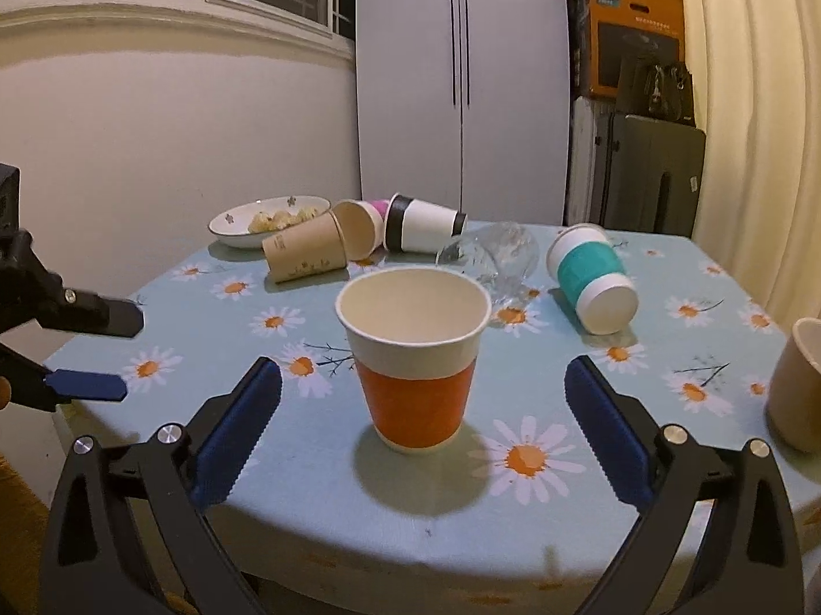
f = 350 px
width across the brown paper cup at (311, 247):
0.058 meters.
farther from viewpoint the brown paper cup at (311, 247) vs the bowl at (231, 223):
The bowl.
